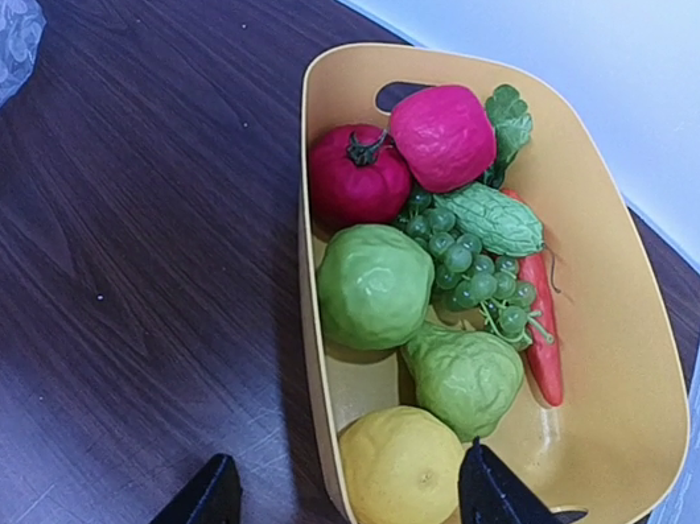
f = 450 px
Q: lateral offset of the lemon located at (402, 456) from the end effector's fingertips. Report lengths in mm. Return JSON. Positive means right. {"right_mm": 27}
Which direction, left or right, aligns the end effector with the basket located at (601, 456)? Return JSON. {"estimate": "right"}
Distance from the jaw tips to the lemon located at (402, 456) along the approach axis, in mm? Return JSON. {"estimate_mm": 76}
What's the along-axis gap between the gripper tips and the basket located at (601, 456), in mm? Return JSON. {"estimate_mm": 93}
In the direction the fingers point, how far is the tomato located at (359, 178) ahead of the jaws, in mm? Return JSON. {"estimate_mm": 214}
